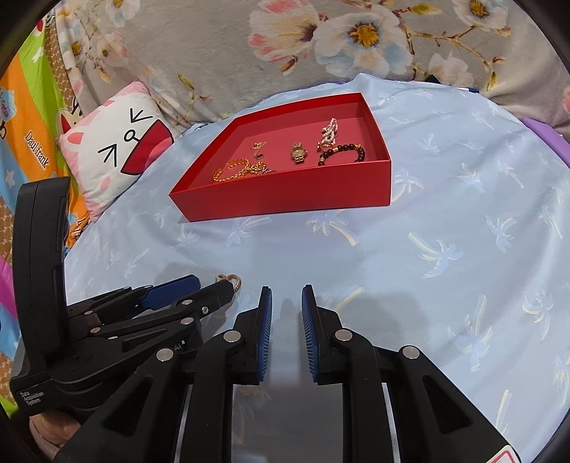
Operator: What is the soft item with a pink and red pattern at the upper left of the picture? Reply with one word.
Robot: Pillow
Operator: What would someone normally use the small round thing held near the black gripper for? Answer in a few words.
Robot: Wearing as jewelry
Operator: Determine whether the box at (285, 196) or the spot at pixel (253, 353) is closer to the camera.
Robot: The spot at pixel (253, 353)
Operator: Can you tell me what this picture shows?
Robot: A black gripper holds a small piece of jewelry over a pale blue floral cloth, with an open red box of trinkets behind it and floral cushions in the background.
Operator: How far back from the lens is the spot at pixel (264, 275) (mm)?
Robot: About 181mm
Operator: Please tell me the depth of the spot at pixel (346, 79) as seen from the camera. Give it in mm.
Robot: About 417mm
